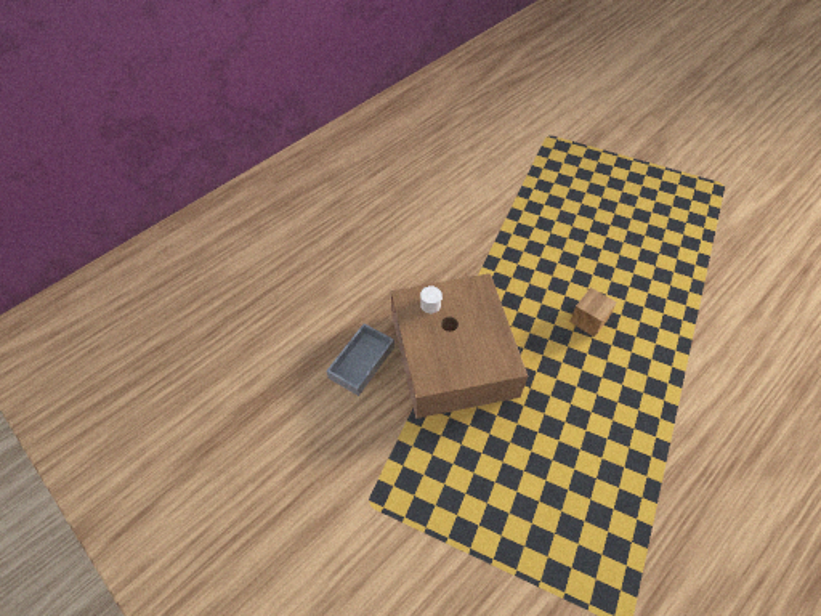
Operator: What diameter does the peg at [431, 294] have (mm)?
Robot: 20mm
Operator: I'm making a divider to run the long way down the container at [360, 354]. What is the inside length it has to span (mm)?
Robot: 61mm
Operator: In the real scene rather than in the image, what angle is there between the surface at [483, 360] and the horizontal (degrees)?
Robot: 0 deg
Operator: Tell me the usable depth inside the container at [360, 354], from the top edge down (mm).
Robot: 14mm
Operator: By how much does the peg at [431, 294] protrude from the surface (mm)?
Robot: 17mm
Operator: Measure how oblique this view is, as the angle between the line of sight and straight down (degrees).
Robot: 34 deg
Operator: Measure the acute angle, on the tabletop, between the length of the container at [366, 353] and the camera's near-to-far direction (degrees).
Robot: 33 deg
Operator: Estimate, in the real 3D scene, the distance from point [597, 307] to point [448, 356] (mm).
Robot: 170mm
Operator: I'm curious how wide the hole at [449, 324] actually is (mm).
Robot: 17mm
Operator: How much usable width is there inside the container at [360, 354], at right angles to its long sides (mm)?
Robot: 33mm
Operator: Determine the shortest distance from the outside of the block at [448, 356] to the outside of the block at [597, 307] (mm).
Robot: 78mm
